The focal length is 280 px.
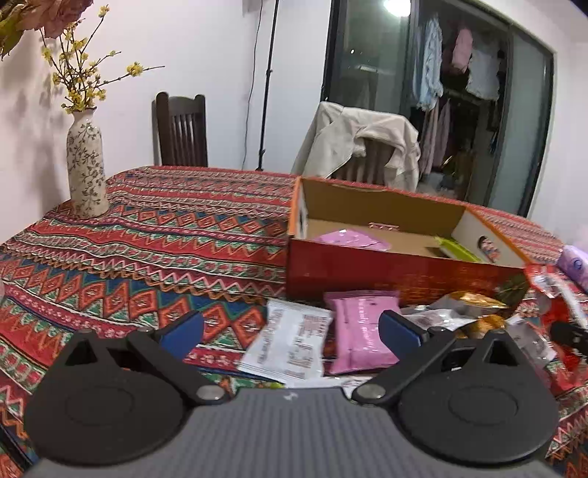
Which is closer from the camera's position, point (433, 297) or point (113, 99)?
point (433, 297)

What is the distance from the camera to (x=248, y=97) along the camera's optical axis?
160.1cm

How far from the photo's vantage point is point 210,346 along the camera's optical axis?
21.3 centimetres

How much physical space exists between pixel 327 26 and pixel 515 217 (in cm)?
174.4

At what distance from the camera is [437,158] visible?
116.37 inches

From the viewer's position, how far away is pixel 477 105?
2.775 m

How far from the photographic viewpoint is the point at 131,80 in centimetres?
56.8

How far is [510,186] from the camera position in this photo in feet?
6.681

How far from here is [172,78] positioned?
0.785 metres

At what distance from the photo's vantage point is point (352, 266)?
25.3 cm

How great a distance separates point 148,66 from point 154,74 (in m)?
0.051

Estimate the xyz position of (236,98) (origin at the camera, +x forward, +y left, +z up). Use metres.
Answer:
(1.456, 0.332, 0.872)

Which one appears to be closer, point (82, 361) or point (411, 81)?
point (82, 361)

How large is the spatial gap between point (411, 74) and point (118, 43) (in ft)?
6.603

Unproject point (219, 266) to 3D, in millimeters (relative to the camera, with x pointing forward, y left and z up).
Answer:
(319, 86, -26)

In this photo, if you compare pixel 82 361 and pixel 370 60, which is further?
pixel 370 60

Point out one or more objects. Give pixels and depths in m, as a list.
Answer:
- green bar (458, 249): 0.368 m
- pink packet (348, 237): 0.371 m
- flowered vase (86, 166): 0.351 m
- white sachet (290, 343): 0.212 m
- pink pack (362, 336): 0.214 m

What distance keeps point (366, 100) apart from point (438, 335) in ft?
7.237
